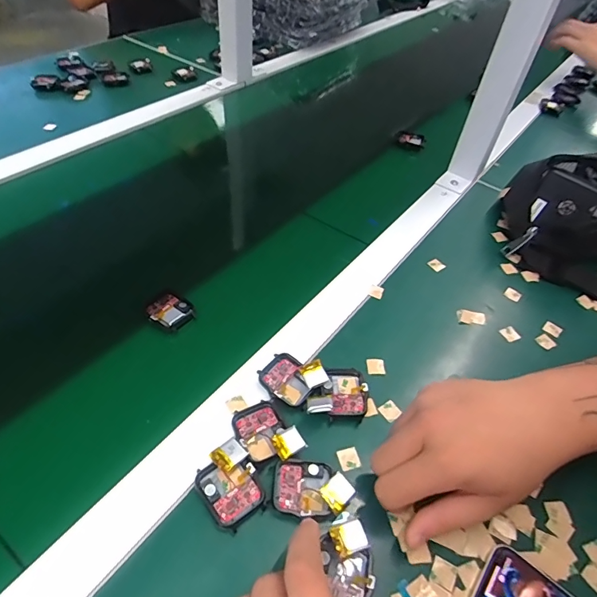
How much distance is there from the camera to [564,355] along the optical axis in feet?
1.34

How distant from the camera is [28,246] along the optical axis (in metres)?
0.91

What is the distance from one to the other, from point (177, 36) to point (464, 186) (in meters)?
0.70

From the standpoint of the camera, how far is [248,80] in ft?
2.57

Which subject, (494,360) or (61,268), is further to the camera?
(61,268)

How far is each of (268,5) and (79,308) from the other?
0.79 metres

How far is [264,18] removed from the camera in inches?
36.05

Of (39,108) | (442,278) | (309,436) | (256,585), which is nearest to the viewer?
(256,585)

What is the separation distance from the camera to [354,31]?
1058mm

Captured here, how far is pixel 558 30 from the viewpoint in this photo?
2.732 ft

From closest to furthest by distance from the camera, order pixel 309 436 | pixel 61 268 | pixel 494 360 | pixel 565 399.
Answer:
pixel 565 399 → pixel 309 436 → pixel 494 360 → pixel 61 268

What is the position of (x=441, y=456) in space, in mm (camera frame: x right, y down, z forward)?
(87, 97, 258)

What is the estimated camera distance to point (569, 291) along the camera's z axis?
1.545ft

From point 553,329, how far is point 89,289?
946 mm

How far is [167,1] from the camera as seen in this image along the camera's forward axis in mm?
1108

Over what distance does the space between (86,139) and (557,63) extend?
975mm

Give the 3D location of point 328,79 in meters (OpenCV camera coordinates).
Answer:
(0.074, -0.535, 1.036)

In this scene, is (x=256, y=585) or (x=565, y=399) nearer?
(x=256, y=585)

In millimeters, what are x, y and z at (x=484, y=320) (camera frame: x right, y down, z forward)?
(189, 22, 430)

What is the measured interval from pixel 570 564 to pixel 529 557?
29mm

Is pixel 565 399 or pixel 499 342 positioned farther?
pixel 499 342

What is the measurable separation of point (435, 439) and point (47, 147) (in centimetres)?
61.4

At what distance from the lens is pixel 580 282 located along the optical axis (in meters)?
0.47
